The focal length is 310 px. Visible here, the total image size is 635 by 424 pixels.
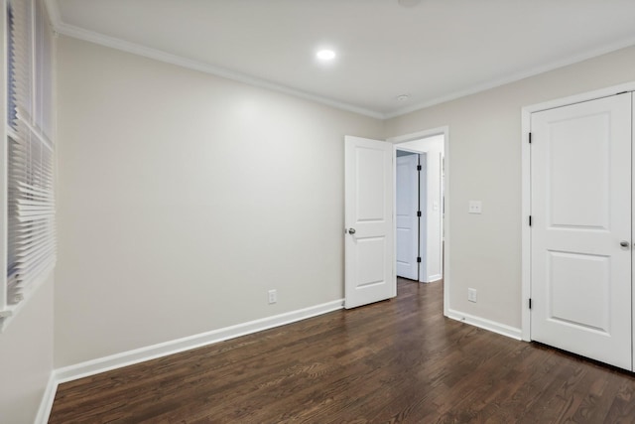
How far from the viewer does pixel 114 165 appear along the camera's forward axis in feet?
7.59

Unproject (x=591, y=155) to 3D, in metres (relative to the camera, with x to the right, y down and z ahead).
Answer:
(2.16, -0.45, 2.41)

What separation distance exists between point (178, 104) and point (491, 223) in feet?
10.2

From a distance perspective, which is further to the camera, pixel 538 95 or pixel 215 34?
pixel 538 95

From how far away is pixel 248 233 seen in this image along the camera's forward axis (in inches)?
117

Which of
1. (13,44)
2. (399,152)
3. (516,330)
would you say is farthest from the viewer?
(399,152)

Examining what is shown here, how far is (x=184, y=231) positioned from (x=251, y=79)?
157 cm

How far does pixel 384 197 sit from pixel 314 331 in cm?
188

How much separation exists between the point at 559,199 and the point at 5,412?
11.9 ft

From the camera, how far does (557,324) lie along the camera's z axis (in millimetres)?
2619

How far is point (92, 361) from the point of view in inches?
87.4

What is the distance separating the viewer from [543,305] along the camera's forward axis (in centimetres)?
270

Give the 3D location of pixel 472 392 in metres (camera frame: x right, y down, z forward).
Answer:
(1.03, 1.19, 2.03)

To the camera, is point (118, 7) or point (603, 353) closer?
point (118, 7)

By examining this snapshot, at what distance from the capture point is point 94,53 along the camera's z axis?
2.23 meters

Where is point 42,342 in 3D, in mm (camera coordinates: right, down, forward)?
(-1615, 762, 1797)

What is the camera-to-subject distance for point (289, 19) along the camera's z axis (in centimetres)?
204

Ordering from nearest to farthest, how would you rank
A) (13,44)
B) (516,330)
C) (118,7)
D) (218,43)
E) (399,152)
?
(13,44), (118,7), (218,43), (516,330), (399,152)

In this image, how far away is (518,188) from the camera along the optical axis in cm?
285

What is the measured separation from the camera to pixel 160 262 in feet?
8.21

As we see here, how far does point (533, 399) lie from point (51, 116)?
11.6ft

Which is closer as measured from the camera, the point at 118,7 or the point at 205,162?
the point at 118,7

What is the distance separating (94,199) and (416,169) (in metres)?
4.25
